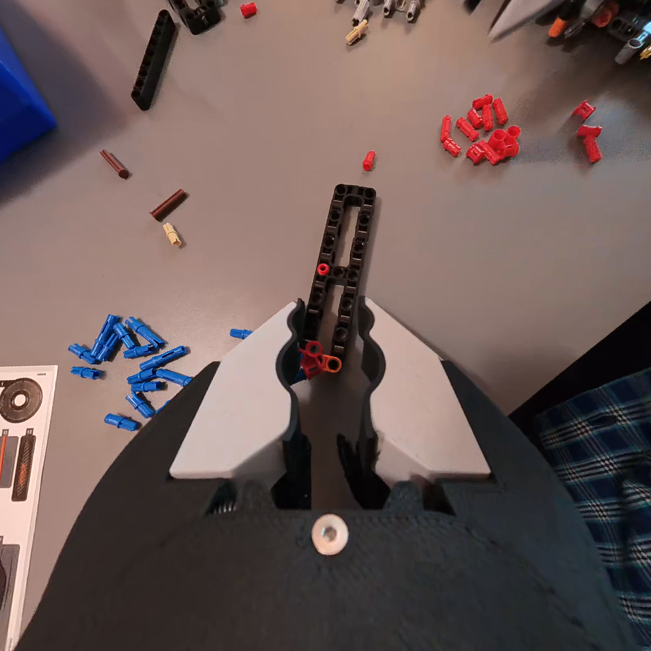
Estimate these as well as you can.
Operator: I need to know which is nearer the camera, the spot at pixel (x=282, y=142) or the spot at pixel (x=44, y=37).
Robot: spot at pixel (x=282, y=142)
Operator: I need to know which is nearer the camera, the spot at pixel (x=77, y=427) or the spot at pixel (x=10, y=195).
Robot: spot at pixel (x=77, y=427)
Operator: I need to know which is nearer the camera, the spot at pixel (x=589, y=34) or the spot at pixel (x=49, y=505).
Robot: spot at pixel (x=49, y=505)
